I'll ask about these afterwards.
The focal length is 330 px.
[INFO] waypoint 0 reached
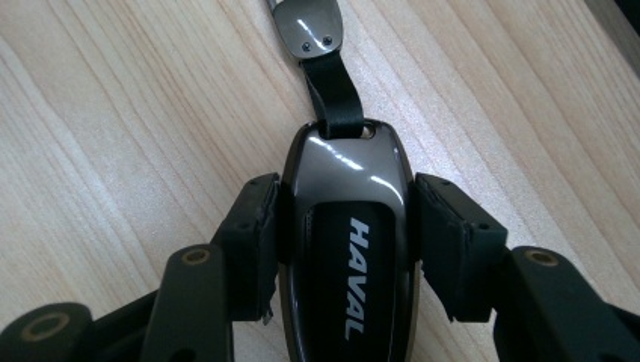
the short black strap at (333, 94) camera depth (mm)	81
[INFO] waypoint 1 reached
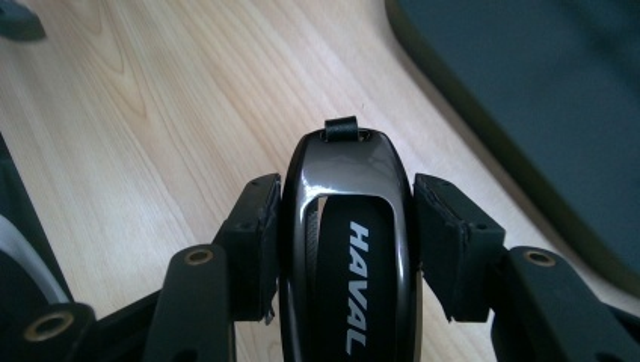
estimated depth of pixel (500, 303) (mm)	65
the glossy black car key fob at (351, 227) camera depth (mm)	82
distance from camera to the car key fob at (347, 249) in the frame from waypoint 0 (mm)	82
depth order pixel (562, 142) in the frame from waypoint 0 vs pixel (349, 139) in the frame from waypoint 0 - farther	pixel (562, 142) in the frame from waypoint 0
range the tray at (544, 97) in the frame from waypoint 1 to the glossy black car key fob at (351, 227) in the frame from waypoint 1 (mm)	176
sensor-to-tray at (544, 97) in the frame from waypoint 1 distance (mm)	191
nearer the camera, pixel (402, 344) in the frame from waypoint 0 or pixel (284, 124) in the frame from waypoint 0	pixel (402, 344) in the frame from waypoint 0
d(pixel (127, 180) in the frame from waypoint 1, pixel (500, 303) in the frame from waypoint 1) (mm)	226
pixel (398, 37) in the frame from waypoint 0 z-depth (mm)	109
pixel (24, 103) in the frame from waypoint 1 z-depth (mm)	239
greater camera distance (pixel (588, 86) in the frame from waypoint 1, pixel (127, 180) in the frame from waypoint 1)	pixel (127, 180) in the frame from waypoint 1
